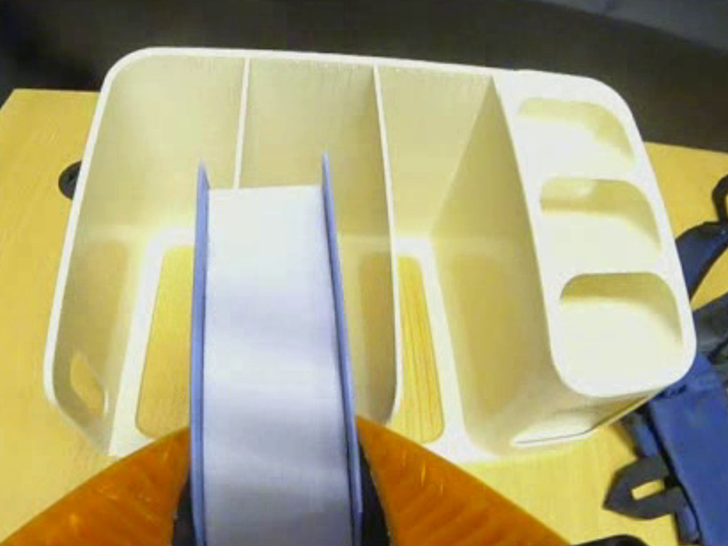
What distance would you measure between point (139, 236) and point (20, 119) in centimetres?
28.5

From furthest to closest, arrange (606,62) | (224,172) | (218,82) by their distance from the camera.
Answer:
(606,62) → (224,172) → (218,82)

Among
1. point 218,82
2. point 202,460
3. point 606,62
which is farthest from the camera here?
point 606,62

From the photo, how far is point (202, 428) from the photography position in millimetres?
114

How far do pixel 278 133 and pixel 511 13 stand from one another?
0.291 meters

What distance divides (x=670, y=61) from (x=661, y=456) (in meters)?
0.458

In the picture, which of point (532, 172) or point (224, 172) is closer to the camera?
point (532, 172)

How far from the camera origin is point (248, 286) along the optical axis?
0.434 feet

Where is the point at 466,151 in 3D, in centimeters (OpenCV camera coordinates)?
(7.3, -9.3, 37.7)

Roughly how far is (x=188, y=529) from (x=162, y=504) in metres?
0.010

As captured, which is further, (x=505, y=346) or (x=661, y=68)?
(x=661, y=68)

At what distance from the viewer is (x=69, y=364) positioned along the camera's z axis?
0.783ft

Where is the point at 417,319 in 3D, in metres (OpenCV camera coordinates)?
(0.040, 0.040, 0.416)

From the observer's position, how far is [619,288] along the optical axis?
11.84 inches

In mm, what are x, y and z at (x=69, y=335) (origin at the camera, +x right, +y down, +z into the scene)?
(-137, 38, 238)

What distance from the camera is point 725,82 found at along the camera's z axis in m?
0.541

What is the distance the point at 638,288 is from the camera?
30.0cm

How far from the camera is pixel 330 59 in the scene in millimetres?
308

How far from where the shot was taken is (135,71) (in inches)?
11.21

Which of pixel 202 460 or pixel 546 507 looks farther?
pixel 546 507

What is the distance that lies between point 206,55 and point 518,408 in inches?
11.59

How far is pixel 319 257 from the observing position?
5.55 inches

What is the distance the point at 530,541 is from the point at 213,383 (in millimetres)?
76
